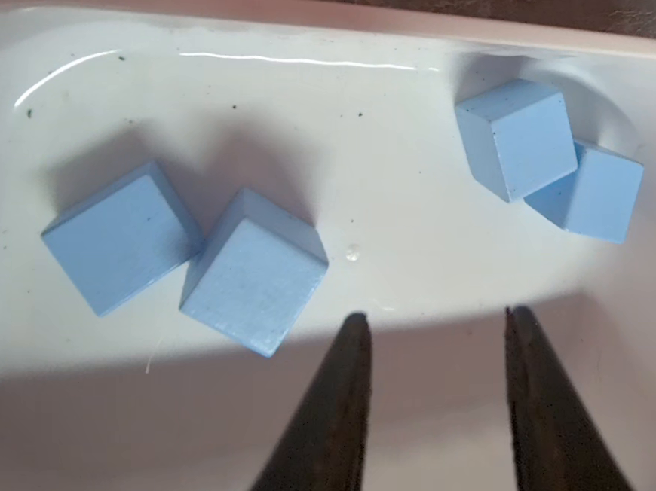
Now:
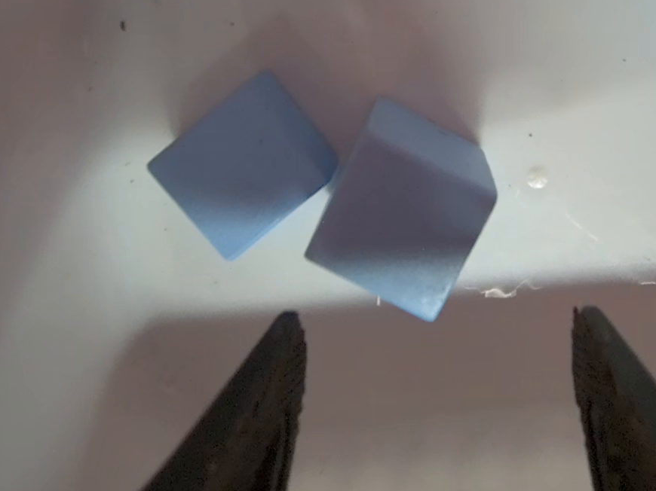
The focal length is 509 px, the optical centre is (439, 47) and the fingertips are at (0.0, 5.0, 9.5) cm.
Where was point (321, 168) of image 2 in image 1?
[193, 240]
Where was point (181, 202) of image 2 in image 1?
[66, 265]
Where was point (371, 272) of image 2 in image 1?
[230, 321]
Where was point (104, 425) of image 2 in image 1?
out of view
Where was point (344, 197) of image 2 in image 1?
[216, 263]
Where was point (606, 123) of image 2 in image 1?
[404, 214]
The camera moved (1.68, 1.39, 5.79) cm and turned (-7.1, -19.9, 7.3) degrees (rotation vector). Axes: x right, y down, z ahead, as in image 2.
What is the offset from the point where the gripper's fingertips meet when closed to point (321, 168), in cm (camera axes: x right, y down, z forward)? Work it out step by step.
Same point in image 1: (193, 240)
Lens distortion: small
With the camera's turn undone = (193, 240) rotated by (7.1, 19.9, -7.3) degrees = (410, 172)
Parallax in x = 410 − 321 = 89 px
Pixels from centre = 410 − 439 = -29 px
Depth = (focal length × move right − pixels from centre × move ahead) ÷ parallax = (509 × 1.68 − (-29) × 5.79) ÷ 89 = (855.12 − (-167.91)) ÷ 89 = 1023.03 ÷ 89 = 11.5 cm
Right of the camera = (x − centre x) × depth ÷ focal length = (321 − 439) × 11.5 ÷ 509 = -2.7 cm
Down from the camera = (y − centre y) × depth ÷ focal length = (168 − 47) × 11.5 ÷ 509 = 2.7 cm
Offset = (right, down, depth) − fingertips = (-2.7, 2.7, 11.5) − (0.0, 5.0, 9.5) = (-2.7, -2.3, 2.0) cm
Between the fingers? no
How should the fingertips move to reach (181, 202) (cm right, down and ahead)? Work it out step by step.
Same point in image 1: (66, 265)
Lens distortion: small
With the camera's turn undone = (66, 265) rotated by (7.1, 19.9, -7.3) degrees = (319, 194)
Parallax in x = 319 − 181 = 138 px
Pixels from centre = 319 − 439 = -120 px
Depth = (focal length × move right − pixels from centre × move ahead) ÷ parallax = (509 × 1.68 − (-120) × 5.79) ÷ 138 = (855.12 − (-694.8)) ÷ 138 = 1549.92 ÷ 138 = 11.2 cm
Right of the camera ≈ -5.7 cm
Down from the camera ≈ 3.2 cm
Offset = (right, down, depth) − fingertips = (-5.7, 3.2, 11.2) − (0.0, 5.0, 9.5) = (-5.7, -1.8, 1.7) cm
Between the fingers? no
